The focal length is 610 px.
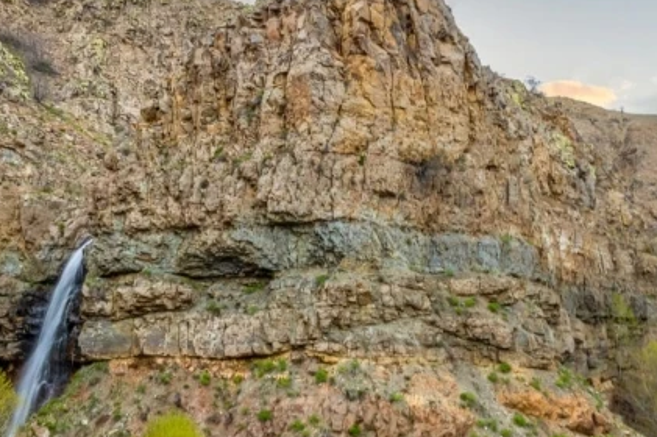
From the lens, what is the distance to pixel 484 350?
107ft

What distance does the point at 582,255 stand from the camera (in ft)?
169

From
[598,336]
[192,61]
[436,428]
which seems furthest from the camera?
[598,336]

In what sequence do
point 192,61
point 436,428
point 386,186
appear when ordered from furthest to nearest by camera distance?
1. point 192,61
2. point 386,186
3. point 436,428

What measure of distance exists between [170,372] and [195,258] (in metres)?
6.35

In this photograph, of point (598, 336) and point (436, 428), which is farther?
point (598, 336)

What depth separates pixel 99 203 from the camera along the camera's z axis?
3857 centimetres

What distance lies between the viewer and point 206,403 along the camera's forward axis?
1186 inches

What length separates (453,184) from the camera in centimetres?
3668

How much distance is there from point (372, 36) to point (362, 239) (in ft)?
42.8

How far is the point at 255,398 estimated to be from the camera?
2945 cm

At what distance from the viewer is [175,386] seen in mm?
31106

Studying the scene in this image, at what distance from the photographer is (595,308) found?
5289 cm

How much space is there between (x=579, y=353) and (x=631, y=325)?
38.7 feet

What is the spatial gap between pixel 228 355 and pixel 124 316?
7046mm

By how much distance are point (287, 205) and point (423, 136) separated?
9625mm

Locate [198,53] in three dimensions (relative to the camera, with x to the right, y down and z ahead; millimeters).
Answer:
(-8871, -11289, 40646)

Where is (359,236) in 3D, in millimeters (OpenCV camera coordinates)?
(1662, 911, 33294)

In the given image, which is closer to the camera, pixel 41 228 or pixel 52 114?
pixel 41 228

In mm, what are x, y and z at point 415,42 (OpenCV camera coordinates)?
(5635, -11398, 38935)

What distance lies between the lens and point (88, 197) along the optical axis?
43.4 meters

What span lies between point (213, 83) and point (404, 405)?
23436mm

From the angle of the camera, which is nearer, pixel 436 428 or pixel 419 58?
pixel 436 428
